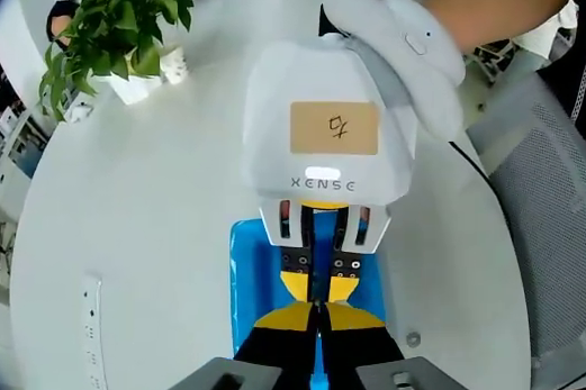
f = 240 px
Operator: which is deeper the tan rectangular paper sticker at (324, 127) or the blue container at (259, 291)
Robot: the blue container
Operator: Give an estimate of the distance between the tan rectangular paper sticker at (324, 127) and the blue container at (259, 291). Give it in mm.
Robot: 198 millimeters
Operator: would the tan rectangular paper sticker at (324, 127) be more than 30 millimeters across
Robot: no
